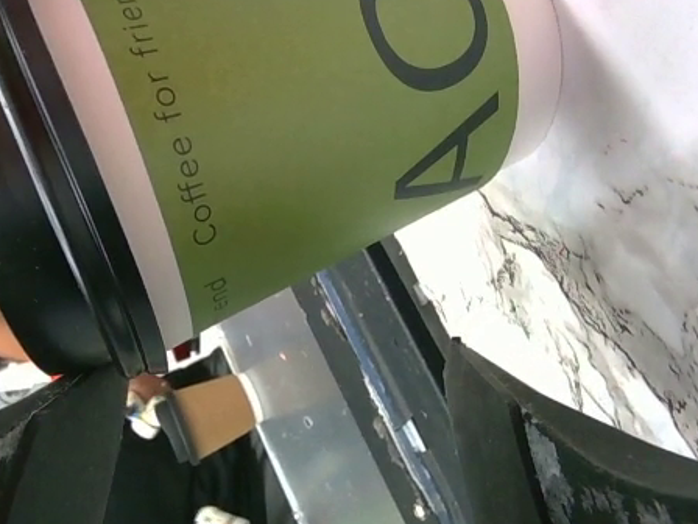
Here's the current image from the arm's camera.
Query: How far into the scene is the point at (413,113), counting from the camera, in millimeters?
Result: Depth: 119 millimeters.
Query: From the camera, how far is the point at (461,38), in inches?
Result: 4.9 inches or so.
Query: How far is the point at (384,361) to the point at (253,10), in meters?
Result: It comes to 0.223 meters.
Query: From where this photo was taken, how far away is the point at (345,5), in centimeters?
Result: Somewhere near 11.3 centimeters.
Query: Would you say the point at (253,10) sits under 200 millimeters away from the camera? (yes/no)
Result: yes
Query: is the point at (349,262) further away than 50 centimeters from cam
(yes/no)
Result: no
